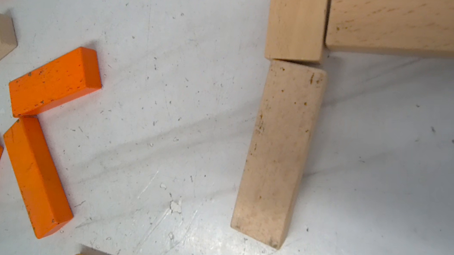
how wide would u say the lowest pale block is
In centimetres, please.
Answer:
3.0 cm
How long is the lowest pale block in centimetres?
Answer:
8.9 cm
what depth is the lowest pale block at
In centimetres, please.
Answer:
15.0 cm
